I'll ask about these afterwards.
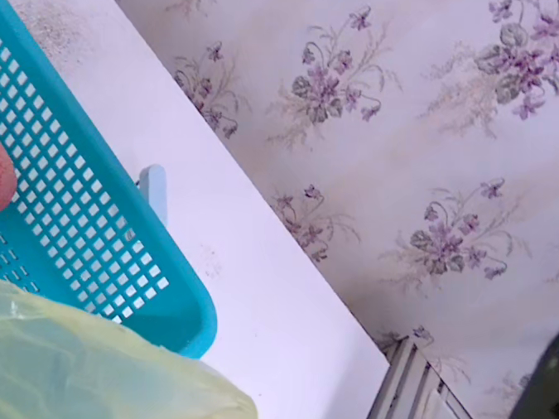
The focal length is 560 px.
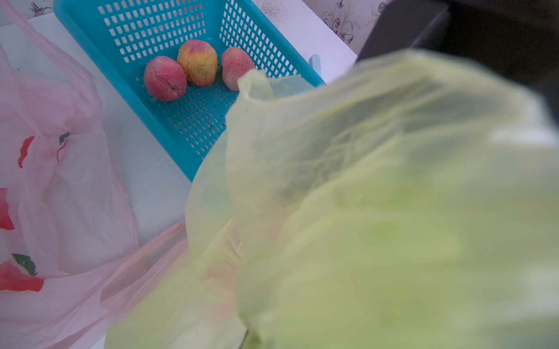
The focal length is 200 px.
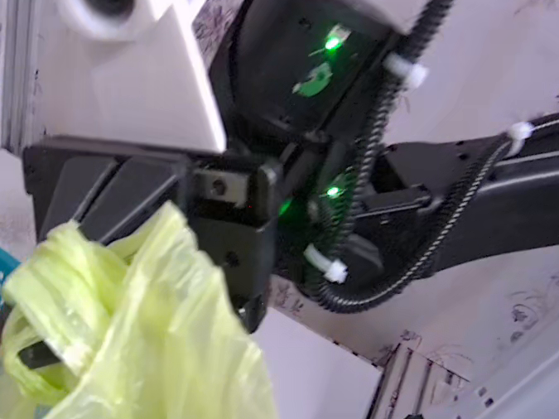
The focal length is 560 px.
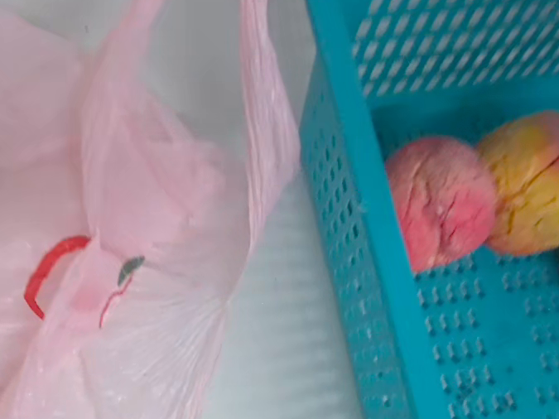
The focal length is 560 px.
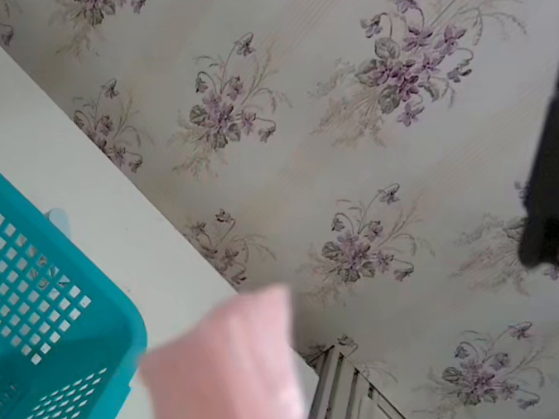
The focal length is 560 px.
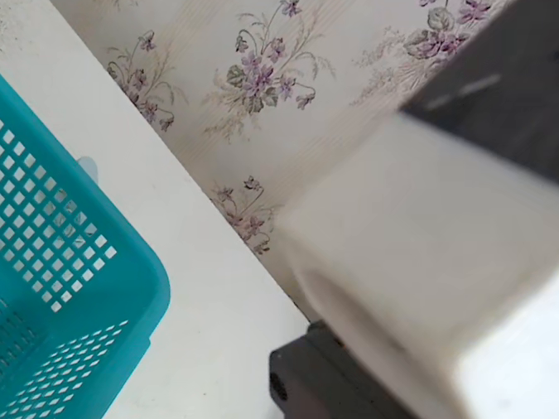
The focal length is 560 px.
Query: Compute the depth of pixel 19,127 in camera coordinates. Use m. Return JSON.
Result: {"value_m": 0.372}
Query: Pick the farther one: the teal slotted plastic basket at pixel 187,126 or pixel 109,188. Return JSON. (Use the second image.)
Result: {"value": "teal slotted plastic basket at pixel 187,126"}
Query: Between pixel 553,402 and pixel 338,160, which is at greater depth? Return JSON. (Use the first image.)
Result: {"value": "pixel 338,160"}
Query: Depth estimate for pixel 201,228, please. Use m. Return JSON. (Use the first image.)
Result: {"value_m": 0.611}
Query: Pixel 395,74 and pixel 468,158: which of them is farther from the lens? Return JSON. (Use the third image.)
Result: {"value": "pixel 468,158"}
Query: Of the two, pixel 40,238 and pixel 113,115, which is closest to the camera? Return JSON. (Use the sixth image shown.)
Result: {"value": "pixel 40,238"}
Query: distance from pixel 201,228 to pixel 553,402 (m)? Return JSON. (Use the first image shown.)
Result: {"value_m": 0.489}
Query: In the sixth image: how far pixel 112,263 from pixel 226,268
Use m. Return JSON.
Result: {"value_m": 0.254}
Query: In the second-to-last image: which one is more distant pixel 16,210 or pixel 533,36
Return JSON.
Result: {"value": "pixel 533,36"}
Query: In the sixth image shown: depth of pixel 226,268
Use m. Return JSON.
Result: {"value_m": 0.645}
